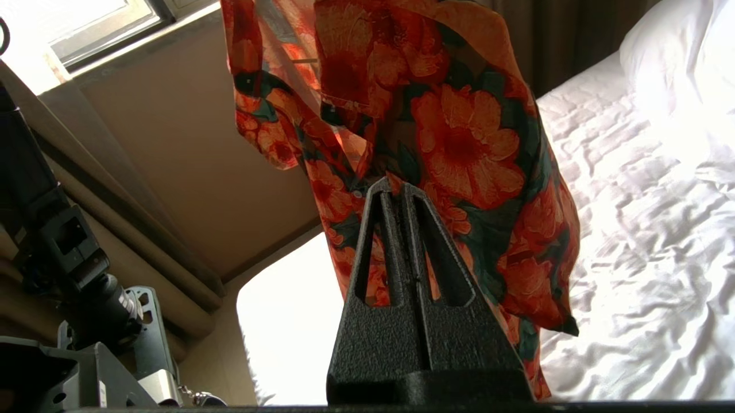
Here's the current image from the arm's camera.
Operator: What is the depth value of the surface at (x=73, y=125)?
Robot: I'd estimate 114.4 cm.
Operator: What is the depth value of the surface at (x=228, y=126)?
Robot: I'd estimate 146.7 cm.
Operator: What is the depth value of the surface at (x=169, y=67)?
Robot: I'd estimate 126.0 cm.
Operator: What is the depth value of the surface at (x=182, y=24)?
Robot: I'd estimate 121.8 cm.
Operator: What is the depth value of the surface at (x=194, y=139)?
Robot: I'd estimate 141.9 cm.
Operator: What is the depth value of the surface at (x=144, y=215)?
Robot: I'd estimate 134.9 cm.
